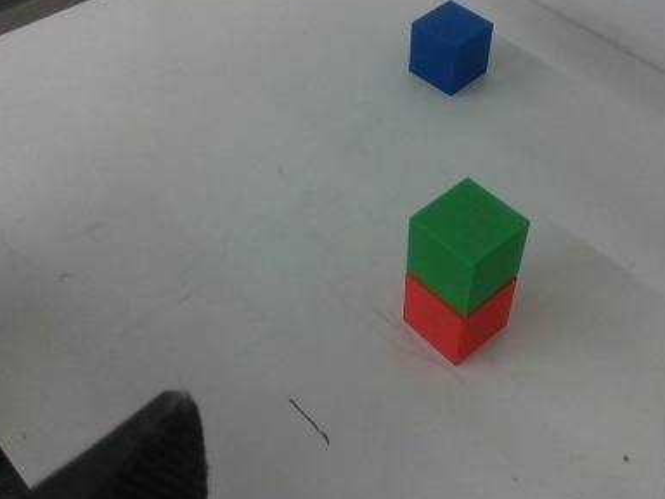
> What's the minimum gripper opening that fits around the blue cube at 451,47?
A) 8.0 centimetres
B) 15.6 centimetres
A) 8.0 centimetres
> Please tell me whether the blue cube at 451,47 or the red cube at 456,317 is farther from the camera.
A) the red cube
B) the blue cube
B) the blue cube
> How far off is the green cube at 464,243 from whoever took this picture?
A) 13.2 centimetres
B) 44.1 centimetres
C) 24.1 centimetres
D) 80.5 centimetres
B) 44.1 centimetres
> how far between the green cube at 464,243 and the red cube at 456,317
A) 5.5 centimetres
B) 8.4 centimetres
A) 5.5 centimetres
